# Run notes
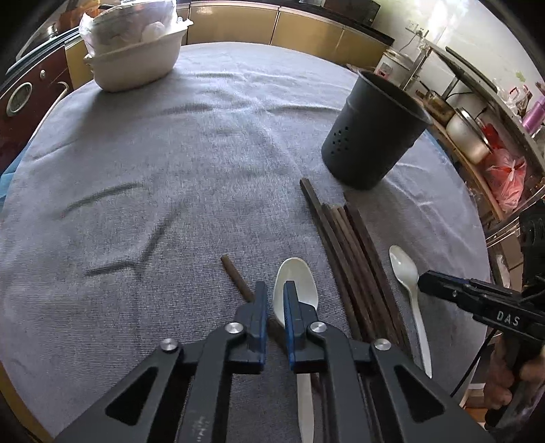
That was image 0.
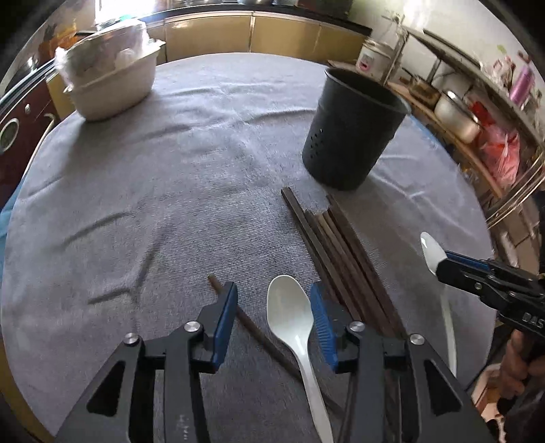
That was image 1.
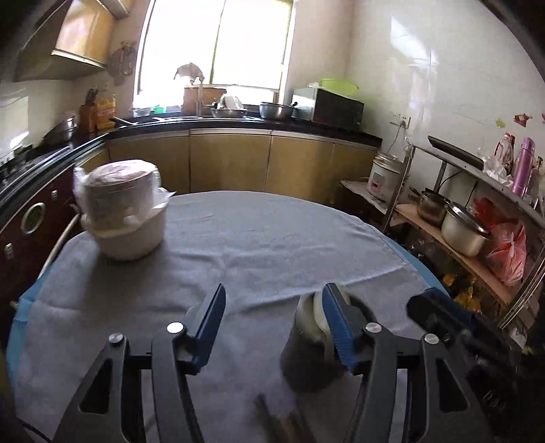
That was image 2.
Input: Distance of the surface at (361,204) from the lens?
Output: 1396 millimeters
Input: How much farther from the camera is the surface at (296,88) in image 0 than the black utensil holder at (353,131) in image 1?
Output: 139 millimeters
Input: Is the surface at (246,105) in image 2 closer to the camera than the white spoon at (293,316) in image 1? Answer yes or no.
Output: no
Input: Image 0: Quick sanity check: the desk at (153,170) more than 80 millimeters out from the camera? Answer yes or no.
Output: yes
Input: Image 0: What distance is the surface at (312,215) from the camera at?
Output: 174 millimeters
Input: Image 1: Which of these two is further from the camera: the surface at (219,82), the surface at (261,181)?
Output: the surface at (219,82)
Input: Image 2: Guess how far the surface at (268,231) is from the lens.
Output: 459 millimeters
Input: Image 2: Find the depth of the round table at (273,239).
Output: 438 millimeters
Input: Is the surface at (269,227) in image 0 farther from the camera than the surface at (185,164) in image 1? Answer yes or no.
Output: no
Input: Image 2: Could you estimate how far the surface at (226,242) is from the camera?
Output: 408 millimeters
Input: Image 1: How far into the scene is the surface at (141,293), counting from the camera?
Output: 129 millimeters
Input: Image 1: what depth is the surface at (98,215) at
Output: 149 millimeters
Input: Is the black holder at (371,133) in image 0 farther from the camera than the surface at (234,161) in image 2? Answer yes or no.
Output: no
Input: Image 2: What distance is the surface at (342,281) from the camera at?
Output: 355 millimeters
